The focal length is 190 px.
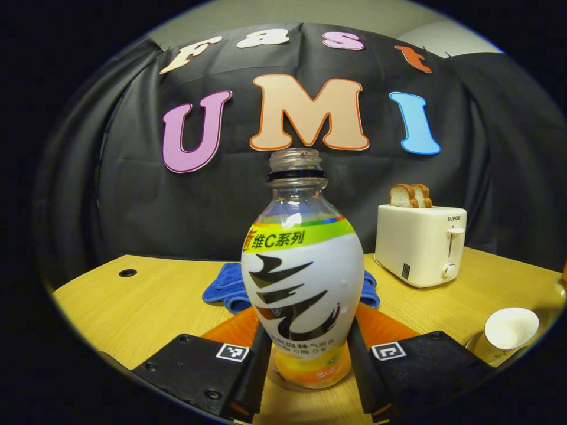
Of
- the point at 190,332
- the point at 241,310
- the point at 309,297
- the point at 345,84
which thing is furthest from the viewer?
the point at 345,84

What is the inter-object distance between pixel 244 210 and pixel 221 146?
226 millimetres

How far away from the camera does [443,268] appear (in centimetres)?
22.2

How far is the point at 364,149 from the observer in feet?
1.60

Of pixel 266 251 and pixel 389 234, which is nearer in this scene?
pixel 266 251

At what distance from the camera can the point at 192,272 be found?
41.9 cm

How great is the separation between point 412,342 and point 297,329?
0.06m

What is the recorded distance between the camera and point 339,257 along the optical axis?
0.245ft

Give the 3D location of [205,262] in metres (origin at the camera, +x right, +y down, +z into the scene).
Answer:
(-0.233, 0.163, 0.503)

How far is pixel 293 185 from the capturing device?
0.295ft

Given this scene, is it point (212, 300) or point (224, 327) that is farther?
point (212, 300)

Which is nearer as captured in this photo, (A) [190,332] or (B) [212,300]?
(A) [190,332]

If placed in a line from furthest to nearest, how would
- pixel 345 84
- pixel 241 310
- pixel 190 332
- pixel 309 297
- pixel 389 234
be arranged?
1. pixel 345 84
2. pixel 389 234
3. pixel 241 310
4. pixel 190 332
5. pixel 309 297

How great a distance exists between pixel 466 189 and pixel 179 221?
1.03 metres

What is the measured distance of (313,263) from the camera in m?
0.07

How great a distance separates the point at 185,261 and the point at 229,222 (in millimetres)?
201

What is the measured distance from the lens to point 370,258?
1.494ft

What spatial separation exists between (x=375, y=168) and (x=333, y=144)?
0.487ft

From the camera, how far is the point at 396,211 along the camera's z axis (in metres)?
0.32

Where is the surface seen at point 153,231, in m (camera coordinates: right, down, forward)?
(-0.447, 0.069, 0.530)

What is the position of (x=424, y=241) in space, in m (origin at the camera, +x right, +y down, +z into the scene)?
(0.225, 0.052, 0.238)

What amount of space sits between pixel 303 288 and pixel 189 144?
0.62 metres

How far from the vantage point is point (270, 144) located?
1.617 ft
